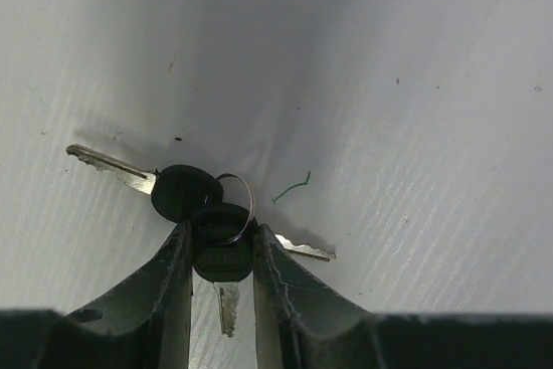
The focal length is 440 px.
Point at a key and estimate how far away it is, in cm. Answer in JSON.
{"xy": [181, 187], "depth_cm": 15.0}
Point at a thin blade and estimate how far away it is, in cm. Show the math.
Pixel: (140, 179)
Edge pixels: (66, 150), (152, 184)
Size in pixels = √((152 - 66)² + (184 - 150)²) = 92 px
Actual size ≈ 3.2 cm
Distance = focal length · actual size / size in pixels = 440 · 3.2 / 92 = 15.3 cm
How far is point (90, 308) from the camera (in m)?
0.08
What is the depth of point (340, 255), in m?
0.16
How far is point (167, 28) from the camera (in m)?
0.14
